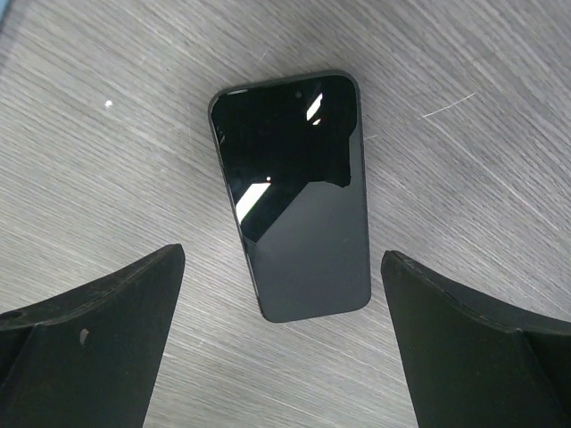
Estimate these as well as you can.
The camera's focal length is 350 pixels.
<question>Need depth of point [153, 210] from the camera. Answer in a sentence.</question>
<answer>The depth is 19.1 centimeters.</answer>
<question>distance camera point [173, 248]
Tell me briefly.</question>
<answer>14.1 centimeters or so.</answer>
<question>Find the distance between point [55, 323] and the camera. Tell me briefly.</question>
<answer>About 6.8 centimeters.</answer>
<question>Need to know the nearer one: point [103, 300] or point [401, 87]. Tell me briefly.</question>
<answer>Point [103, 300], by the look of it.</answer>
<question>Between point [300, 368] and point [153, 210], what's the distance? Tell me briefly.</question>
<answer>~15.9 centimeters</answer>
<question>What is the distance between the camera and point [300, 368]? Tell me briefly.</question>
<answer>Looks like 25.9 centimeters.</answer>
